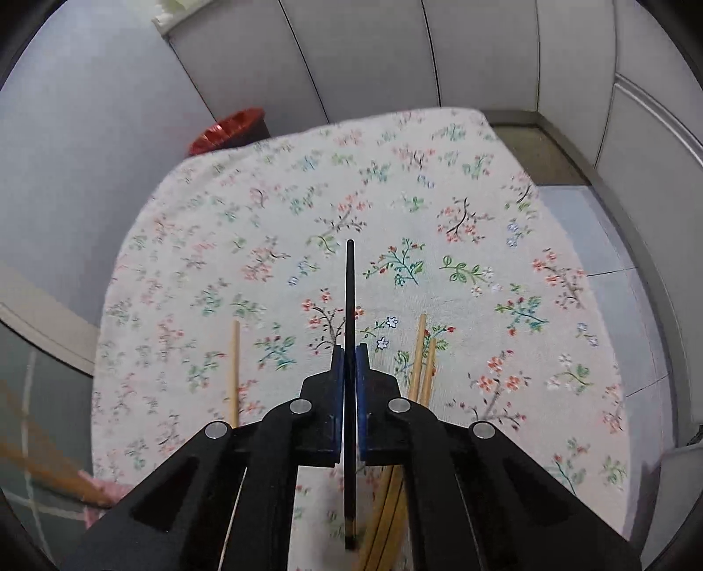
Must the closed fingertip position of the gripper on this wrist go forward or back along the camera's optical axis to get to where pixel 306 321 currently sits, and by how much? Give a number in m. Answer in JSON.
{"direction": "forward", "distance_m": 0.094}

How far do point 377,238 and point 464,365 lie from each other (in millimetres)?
135

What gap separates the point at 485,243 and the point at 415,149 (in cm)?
16.2

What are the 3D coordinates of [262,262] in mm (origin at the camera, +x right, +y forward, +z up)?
(-91, 270, 26)

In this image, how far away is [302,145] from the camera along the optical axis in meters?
0.367

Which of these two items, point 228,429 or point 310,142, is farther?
point 310,142

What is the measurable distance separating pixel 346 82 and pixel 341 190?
68.6cm

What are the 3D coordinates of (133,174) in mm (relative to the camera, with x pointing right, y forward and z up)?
(-549, 473, 286)

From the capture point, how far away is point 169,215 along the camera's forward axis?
0.374 metres

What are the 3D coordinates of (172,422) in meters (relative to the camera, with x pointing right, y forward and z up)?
(-0.181, 0.205, -0.137)

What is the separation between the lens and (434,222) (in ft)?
0.777

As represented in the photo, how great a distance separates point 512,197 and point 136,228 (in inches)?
22.13

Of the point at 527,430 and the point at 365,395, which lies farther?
the point at 527,430

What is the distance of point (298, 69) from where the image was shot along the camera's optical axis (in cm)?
64.5

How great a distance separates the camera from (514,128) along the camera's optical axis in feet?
2.518

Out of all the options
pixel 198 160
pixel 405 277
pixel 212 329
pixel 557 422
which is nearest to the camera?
pixel 557 422

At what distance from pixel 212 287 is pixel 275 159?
0.219 metres

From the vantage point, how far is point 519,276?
7.41 inches

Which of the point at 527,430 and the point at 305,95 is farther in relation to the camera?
the point at 305,95

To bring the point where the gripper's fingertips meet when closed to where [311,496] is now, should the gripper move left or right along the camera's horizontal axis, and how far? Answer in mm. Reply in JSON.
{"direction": "left", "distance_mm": 29}

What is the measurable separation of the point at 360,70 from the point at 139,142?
2.252 ft

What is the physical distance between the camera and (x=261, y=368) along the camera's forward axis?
212mm

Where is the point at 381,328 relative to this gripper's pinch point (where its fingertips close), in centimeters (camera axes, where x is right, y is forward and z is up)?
(2.1, 7.3, 0.6)

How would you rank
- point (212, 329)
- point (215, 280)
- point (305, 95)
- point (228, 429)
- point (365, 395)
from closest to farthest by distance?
point (228, 429) → point (365, 395) → point (212, 329) → point (215, 280) → point (305, 95)

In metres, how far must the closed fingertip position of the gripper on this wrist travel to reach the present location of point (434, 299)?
0.099

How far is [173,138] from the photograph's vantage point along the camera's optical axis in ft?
1.951

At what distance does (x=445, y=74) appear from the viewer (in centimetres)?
64.2
